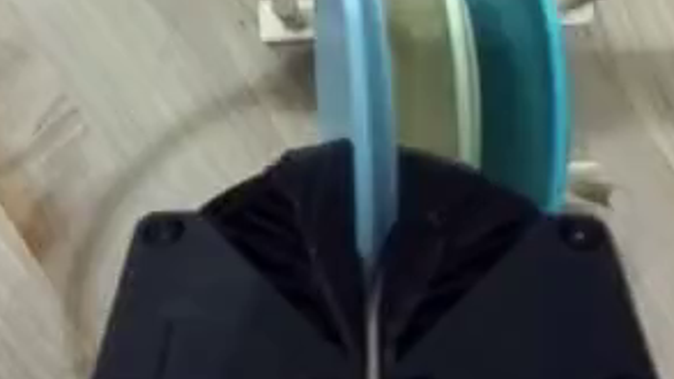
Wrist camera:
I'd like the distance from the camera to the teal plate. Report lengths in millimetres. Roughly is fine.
234
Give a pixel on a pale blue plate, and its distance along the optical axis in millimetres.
(369,86), 168 mm
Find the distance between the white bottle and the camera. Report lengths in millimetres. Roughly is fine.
No white bottle visible.
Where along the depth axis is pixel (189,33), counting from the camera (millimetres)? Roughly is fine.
326
